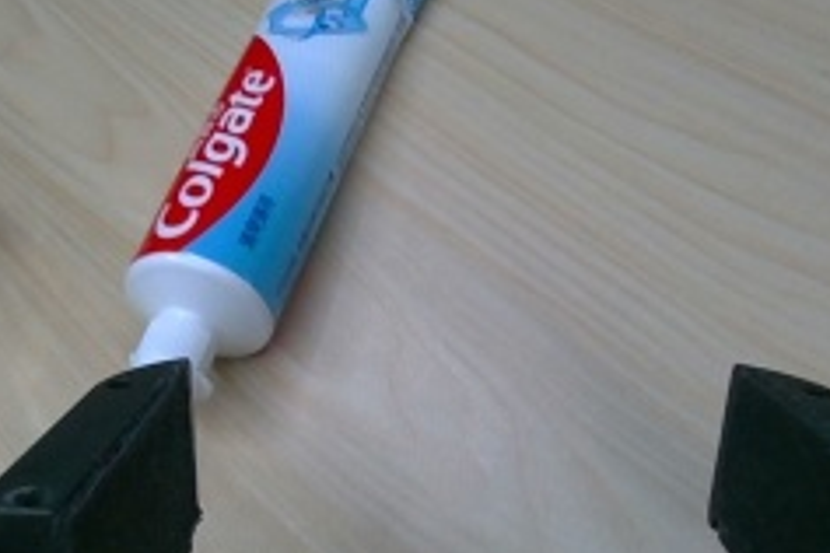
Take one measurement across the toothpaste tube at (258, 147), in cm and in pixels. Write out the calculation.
True size: about 4.0 cm
Edges: (207, 123), (340, 185)
Size in pixels = sqrt((340 - 207)^2 + (185 - 123)^2) = 147 px
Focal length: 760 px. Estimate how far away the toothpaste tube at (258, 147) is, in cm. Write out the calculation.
Distance from the camera = focal length * true size / size in pixels = 760 * 4.0 / 147 = 20.7 cm
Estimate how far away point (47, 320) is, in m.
0.215
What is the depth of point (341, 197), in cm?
23.2
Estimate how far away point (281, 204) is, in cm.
19.2
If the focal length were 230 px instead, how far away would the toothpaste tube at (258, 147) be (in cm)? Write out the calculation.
Distance from the camera = focal length * true size / size in pixels = 230 * 4.0 / 147 = 6.3 cm
